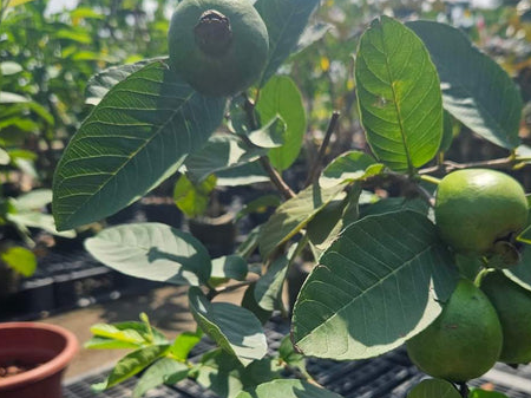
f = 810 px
Operator: Range to the small green fruit at x=217, y=41?
Robot: 0.392 m
Operator: Would you say the green leaf at x=130, y=144 lies more than 0.71 m from where the camera is? Reply YES or NO.
Robot: NO
Operator: If you measured straight from the small green fruit at x=217, y=41 to pixel x=359, y=302 with a ruler, what would you get?
Robot: 0.143 m
Operator: Give me the depth of pixel x=359, y=302.
Robot: 0.370 m
